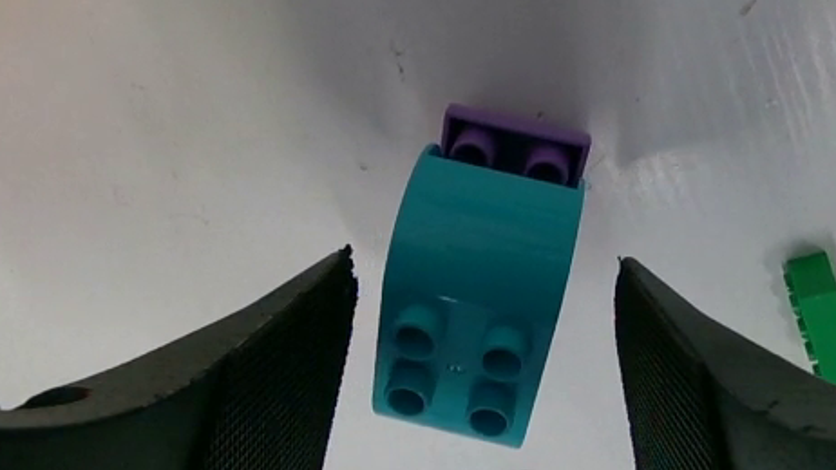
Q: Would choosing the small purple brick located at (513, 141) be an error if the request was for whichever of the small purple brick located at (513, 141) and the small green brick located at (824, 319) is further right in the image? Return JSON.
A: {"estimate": "yes"}
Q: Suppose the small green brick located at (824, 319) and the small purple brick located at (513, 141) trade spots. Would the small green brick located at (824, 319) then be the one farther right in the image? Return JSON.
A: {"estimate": "no"}
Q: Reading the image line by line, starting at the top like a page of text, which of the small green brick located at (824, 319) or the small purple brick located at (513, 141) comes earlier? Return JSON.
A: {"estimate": "the small purple brick"}
